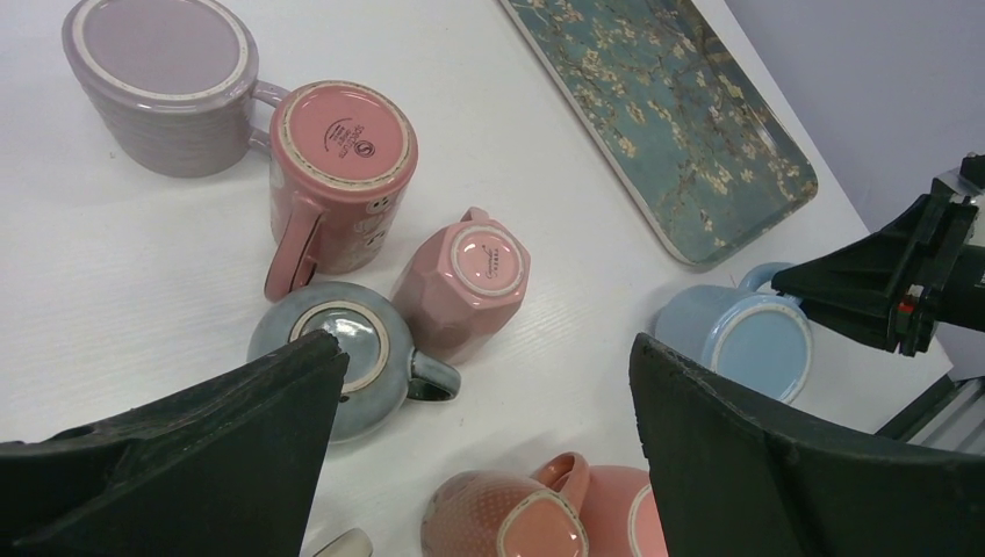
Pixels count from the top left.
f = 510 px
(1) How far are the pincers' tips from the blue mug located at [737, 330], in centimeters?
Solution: approx. 29.9 centimetres
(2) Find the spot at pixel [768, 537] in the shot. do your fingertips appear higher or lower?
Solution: higher
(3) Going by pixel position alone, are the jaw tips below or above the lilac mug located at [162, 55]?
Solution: below
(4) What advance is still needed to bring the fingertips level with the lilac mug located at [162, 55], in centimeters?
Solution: approx. 21.5 centimetres
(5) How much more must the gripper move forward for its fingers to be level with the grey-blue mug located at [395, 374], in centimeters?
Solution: approx. 6.0 centimetres
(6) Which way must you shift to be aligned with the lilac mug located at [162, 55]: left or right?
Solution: left
